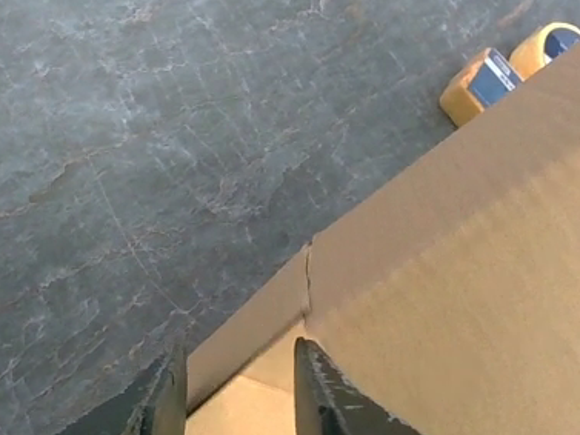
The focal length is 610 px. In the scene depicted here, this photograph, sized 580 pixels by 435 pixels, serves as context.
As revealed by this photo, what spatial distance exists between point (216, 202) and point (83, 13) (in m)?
0.152

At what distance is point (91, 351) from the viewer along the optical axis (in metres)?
0.340

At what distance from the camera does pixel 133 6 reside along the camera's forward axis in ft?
1.396

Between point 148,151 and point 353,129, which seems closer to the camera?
point 148,151

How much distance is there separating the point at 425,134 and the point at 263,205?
0.181 m

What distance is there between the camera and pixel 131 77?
408mm

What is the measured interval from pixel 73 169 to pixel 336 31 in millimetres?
257

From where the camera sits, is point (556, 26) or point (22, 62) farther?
point (556, 26)

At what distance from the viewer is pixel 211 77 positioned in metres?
0.441

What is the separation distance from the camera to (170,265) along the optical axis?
381mm

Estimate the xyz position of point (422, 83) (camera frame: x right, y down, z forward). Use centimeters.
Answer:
(11.5, -11.6, 55.1)

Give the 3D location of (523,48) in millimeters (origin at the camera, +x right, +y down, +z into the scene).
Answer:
(220, -159, 604)

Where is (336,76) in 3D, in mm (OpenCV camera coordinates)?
(36, -112, 502)

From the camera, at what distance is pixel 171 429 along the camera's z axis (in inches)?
3.98

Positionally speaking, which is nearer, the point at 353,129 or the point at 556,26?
the point at 353,129

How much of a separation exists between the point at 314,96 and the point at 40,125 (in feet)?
0.692

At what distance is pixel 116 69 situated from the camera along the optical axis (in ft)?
1.325

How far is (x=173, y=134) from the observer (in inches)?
16.17

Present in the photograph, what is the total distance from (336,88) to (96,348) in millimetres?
281

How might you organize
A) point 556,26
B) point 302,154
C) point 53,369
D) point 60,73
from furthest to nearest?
point 556,26
point 302,154
point 60,73
point 53,369

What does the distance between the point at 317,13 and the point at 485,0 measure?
0.216 metres

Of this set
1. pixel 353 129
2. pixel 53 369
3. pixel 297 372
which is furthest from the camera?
pixel 353 129

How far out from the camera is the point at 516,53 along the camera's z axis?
1.999 feet
